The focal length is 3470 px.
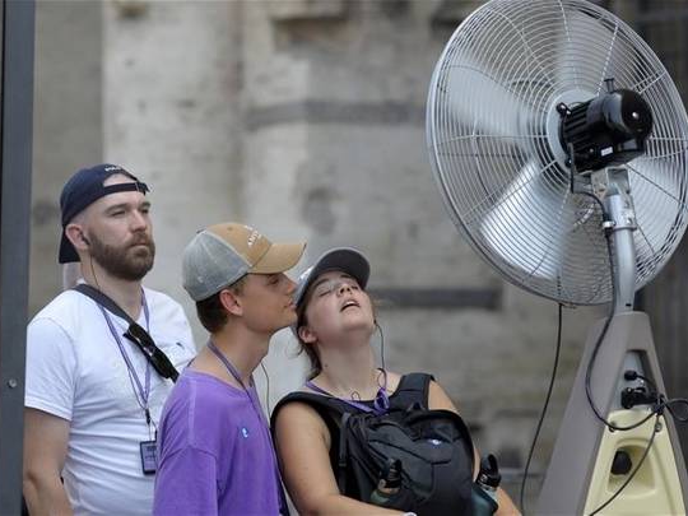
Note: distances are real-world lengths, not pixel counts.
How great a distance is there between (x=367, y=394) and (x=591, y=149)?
0.85 meters

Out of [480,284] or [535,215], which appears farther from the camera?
[480,284]

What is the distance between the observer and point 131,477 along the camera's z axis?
29.2 ft

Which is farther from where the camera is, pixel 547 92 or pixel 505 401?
pixel 505 401

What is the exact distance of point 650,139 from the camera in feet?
31.5

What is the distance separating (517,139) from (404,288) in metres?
6.52

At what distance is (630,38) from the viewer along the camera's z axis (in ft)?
31.5

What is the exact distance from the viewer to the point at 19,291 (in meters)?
7.48

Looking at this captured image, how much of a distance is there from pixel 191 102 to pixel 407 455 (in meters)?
7.52

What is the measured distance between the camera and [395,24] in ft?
50.8

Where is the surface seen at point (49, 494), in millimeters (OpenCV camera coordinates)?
(-743, 597, 8737)

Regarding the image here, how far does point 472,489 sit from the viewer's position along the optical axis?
8362 mm

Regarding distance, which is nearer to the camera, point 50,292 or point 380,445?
point 380,445

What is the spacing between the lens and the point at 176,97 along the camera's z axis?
51.4ft

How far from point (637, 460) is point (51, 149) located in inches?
335

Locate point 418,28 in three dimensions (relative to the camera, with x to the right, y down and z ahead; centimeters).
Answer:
(33, -102, 1550)

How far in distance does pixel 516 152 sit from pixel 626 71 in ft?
2.51

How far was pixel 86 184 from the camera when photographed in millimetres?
9511

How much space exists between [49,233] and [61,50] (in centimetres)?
92

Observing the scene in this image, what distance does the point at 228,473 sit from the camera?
25.4 feet

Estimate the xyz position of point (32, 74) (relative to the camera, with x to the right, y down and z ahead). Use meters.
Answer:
(-0.68, -0.40, 7.58)
